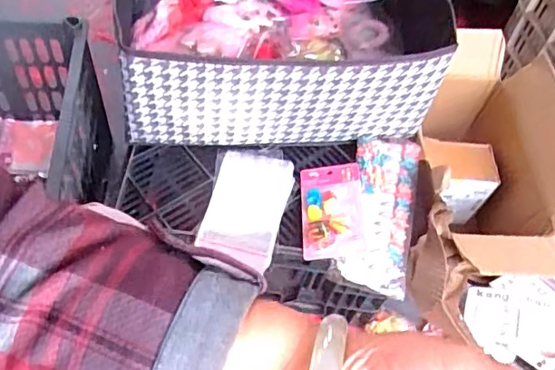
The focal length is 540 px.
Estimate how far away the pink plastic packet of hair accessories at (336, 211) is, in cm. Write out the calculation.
Edge pixels: (330, 166), (334, 260)
Actual size ≈ 12.1 cm
Apparent size = √((334 − 330)² + (260 − 166)²) = 94 px
Depth = focal length × actual size ÷ apparent size = 540 × 12.1 ÷ 94 = 69.5 cm
